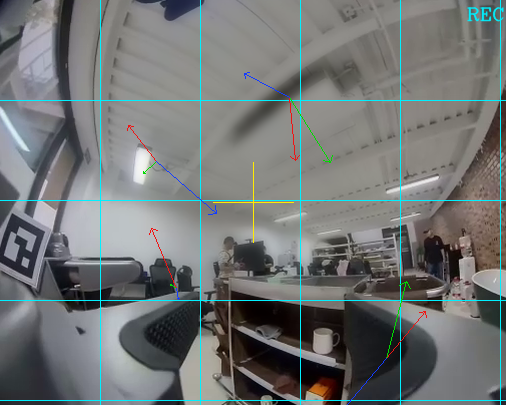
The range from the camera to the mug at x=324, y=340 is 42 centimetres.
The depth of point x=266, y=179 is 337 centimetres.
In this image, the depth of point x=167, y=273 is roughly 266 centimetres.
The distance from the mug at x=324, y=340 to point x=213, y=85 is 226 centimetres.
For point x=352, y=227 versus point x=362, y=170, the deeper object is point x=352, y=227.
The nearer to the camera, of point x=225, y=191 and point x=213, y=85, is point x=213, y=85.
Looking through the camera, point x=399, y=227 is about 374 centimetres away.
